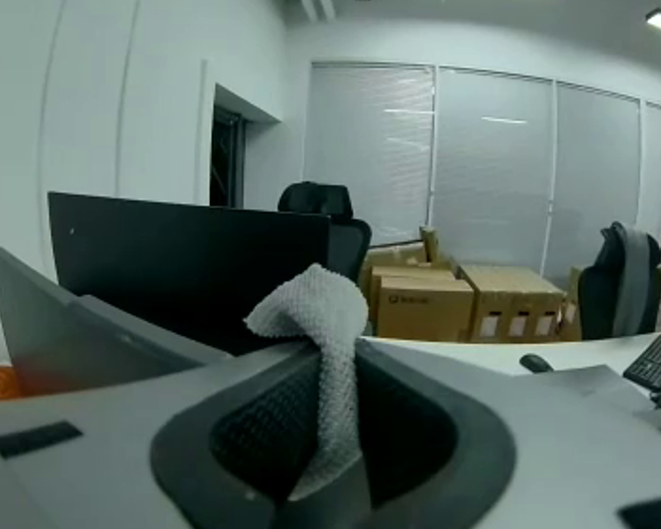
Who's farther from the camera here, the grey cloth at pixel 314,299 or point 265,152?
point 265,152

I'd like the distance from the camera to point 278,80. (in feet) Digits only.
7.3

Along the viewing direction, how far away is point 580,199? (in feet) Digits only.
7.2

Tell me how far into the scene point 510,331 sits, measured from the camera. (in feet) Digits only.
6.5

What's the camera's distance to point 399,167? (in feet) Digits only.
8.0

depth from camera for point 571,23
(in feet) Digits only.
5.5

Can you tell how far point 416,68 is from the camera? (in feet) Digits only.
7.0

